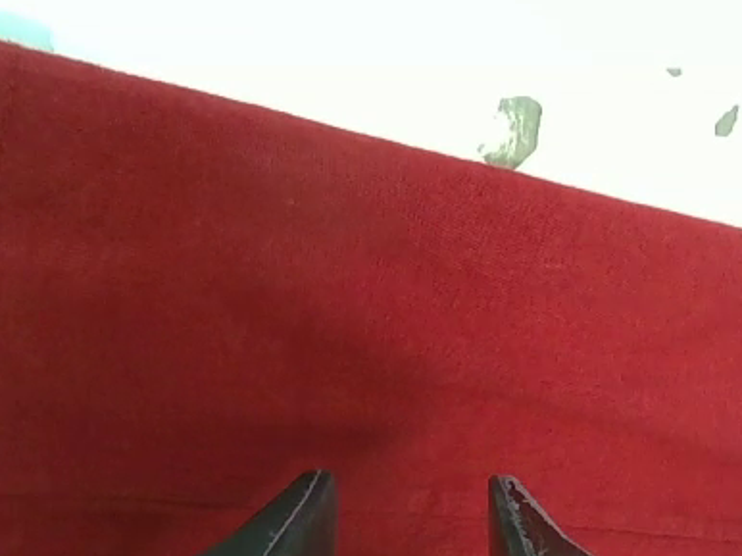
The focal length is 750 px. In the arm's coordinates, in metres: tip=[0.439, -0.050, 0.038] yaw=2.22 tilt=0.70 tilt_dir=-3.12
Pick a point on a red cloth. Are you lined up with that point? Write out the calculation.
Red cloth: at (123, 301)
Where the gripper would land if lowered straight down: (377, 457)
Offset right in the image ~ -0.047 m
Offset up in the image ~ 0.038 m
Image right, in the arm's axes = (cos(yaw), sin(yaw)) = (cos(2.22), sin(2.22)) = (-0.605, 0.797)
Image up, in the arm's axes = (-sin(yaw), cos(yaw)) = (-0.797, -0.605)
Move = offset right * image right + offset up * image up = -0.047 * (-0.605, 0.797) + 0.038 * (-0.797, -0.605) = (-0.002, -0.060) m
Target = tip + move = (0.439, -0.050) + (-0.002, -0.060) = (0.437, -0.110) m
Distance to move = sqrt((-0.002)**2 + (-0.060)**2) = 0.060 m
Lined up (within 0.02 m)? 0.060 >= 0.02, so no
